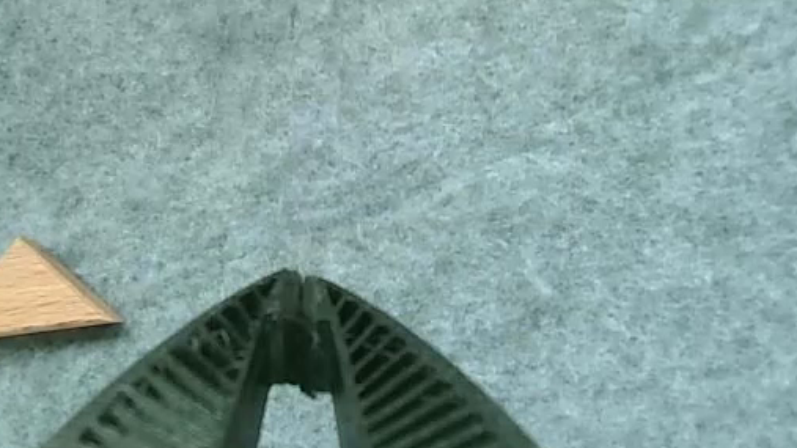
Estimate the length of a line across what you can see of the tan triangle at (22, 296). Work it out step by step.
Actual size ~ 2.4 cm
Opposite edges: (16, 240), (27, 333)
Size in pixels = sqrt((27 - 16)**2 + (333 - 240)**2) = 94 px
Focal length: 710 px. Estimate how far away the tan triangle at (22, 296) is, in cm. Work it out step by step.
Distance = focal length * actual size / size in pixels = 710 * 2.4 / 94 = 18.1 cm
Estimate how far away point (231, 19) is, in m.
0.201
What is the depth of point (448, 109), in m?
0.187
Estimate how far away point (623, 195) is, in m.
0.176
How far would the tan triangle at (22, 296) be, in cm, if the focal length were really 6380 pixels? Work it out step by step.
Distance = focal length * actual size / size in pixels = 6380 * 2.4 / 94 = 162.9 cm
